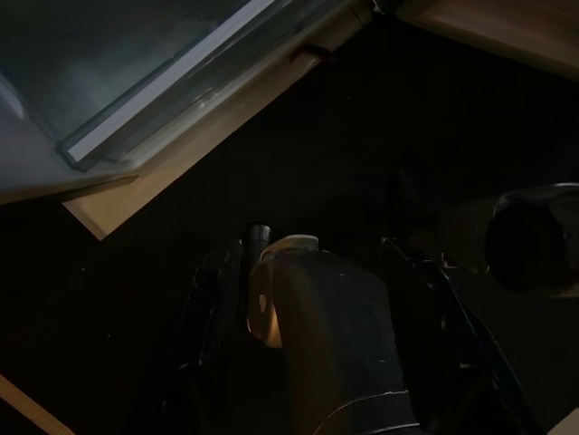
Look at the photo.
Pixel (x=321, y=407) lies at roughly 14.2 centimeters from the camera.
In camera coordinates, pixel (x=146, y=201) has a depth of 64.5 centimeters.
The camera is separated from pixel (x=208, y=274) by 8.5 centimeters.
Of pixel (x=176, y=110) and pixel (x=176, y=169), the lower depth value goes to pixel (x=176, y=110).
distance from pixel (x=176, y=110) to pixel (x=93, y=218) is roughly 25.9 centimeters
